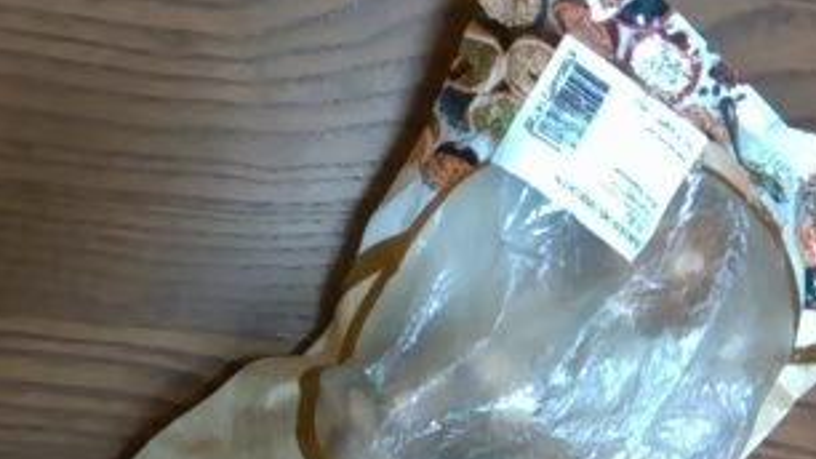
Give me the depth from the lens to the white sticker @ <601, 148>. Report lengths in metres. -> The white sticker @ <601, 148> sits about 0.22 m away.
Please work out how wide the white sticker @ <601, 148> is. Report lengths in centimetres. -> 4 cm wide.
